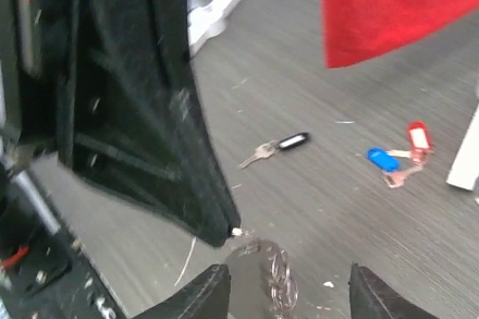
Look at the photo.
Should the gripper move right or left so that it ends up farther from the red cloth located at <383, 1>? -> left
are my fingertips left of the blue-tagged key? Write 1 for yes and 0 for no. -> 1
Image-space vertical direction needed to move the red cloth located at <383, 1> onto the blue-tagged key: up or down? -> down
